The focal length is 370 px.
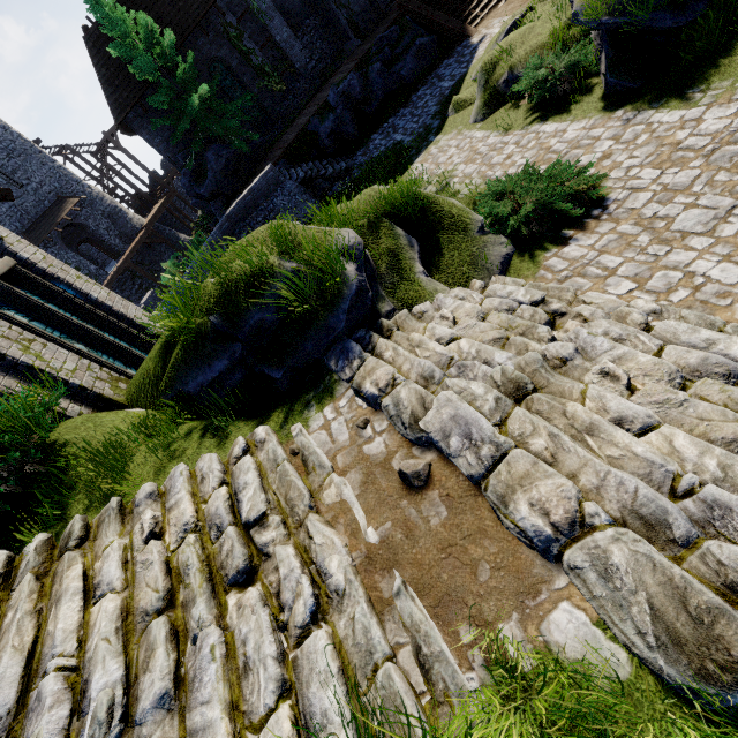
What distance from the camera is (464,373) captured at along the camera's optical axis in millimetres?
4207

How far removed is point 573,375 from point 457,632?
266cm

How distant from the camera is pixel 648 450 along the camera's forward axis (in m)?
2.81

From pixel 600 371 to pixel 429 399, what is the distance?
171cm

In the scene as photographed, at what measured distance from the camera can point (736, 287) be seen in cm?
416

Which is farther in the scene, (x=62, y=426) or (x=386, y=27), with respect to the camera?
(x=386, y=27)

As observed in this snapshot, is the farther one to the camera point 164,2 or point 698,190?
point 164,2

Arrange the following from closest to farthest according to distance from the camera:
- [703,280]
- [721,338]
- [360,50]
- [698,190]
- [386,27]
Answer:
1. [721,338]
2. [703,280]
3. [698,190]
4. [386,27]
5. [360,50]

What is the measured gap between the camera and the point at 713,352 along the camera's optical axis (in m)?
3.61

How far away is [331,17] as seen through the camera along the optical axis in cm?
2072

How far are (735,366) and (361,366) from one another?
371 cm

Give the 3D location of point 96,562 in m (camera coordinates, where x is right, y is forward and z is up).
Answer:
(-2.76, 3.73, -1.95)

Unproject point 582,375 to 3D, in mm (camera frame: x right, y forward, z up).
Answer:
(2184, 3768, -65)

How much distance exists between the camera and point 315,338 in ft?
17.6

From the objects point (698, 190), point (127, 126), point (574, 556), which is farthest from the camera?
point (127, 126)

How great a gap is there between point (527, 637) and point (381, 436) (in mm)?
2157

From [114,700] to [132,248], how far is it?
35.4 meters

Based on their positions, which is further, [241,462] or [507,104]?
[507,104]

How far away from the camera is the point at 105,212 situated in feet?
105

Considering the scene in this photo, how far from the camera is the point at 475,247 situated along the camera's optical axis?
21.6 feet

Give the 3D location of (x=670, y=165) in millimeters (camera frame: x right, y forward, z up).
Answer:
(4744, 5805, 3202)

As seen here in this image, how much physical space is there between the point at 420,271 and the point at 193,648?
5757 millimetres

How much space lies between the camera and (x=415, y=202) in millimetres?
7250
